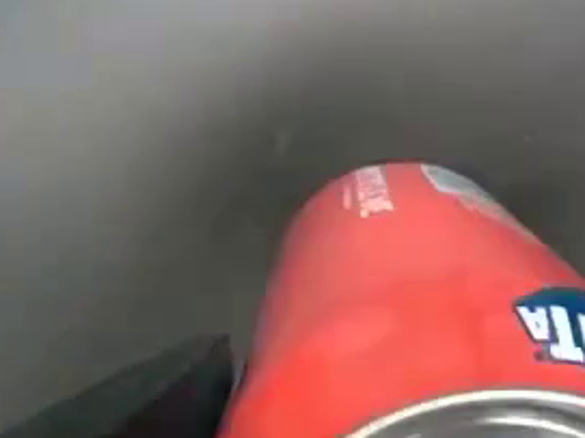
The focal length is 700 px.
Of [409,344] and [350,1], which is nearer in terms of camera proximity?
[409,344]

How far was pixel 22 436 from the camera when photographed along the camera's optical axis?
2.89 inches

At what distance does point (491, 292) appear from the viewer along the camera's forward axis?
0.259ft

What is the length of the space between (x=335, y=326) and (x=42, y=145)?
126 millimetres

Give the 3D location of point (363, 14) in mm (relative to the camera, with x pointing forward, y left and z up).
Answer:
(173, -18, 50)

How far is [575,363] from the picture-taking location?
6.8cm

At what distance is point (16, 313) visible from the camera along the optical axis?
195 millimetres

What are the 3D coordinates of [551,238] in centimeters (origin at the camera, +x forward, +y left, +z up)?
(18.3, -7.1, -0.5)

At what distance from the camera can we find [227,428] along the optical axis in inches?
3.35

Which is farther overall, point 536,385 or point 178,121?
point 178,121

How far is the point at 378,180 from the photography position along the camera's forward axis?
6.07 inches

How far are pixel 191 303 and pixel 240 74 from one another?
0.201 ft

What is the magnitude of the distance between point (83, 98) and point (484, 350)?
0.455ft

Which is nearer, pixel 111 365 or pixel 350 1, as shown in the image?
pixel 350 1

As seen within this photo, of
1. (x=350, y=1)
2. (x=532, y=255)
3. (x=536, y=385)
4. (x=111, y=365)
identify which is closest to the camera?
(x=536, y=385)

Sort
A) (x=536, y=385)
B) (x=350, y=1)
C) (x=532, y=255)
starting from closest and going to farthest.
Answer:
(x=536, y=385), (x=532, y=255), (x=350, y=1)

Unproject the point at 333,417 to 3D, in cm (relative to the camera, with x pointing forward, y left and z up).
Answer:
(7.1, -0.4, -2.0)

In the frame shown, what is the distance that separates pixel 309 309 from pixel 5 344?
132mm

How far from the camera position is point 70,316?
195 millimetres

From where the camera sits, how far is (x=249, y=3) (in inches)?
6.87

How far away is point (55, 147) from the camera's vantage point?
0.607 ft

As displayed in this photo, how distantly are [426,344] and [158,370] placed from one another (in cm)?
3.7
